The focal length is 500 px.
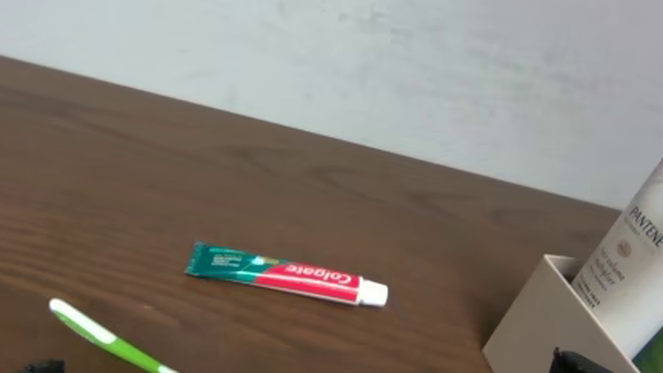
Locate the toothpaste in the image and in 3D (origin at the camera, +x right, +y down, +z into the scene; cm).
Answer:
[286, 273], at (-3.3, 6.3, 36.1)

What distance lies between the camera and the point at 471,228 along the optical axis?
0.53 m

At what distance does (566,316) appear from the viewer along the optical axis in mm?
296

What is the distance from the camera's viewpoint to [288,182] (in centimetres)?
50.4

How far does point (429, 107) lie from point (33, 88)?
0.45 m

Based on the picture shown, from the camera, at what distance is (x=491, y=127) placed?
625mm

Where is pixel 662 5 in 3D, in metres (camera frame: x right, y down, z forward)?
(0.350, -0.192, 0.559)

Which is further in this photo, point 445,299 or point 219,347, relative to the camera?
point 445,299

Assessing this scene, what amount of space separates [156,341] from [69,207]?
0.15m

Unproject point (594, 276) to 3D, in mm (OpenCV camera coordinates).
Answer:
(151, 52, 295)

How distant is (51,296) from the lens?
29.9 centimetres

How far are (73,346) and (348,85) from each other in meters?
0.42

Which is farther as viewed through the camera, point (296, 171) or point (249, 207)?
point (296, 171)

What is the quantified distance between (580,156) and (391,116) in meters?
0.24

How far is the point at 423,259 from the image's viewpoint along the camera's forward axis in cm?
45.5

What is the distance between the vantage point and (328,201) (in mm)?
493

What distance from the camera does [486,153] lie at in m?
0.64

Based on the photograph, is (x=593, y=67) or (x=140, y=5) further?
(x=593, y=67)
